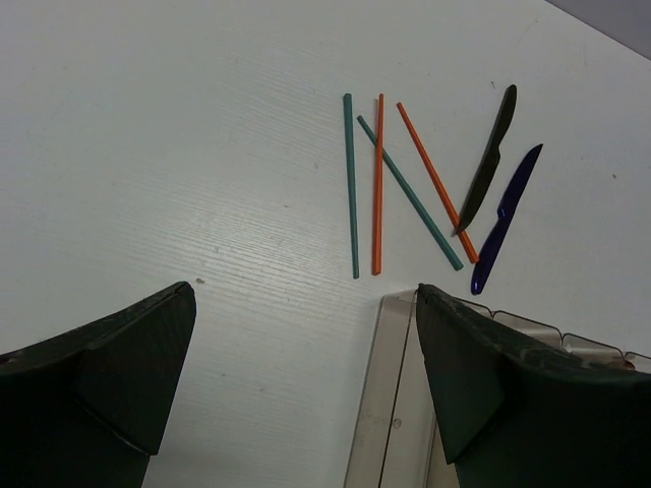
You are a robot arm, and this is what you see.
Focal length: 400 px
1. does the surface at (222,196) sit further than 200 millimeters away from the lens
yes
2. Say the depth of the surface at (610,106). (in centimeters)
It's roughly 53.4 centimeters from the lens.
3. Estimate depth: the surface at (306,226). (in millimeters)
370 millimeters, roughly.
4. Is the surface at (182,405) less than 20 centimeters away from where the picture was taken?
no
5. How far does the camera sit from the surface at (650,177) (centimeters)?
That's 53.1 centimeters.
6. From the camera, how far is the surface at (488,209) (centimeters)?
43.7 centimeters, roughly.
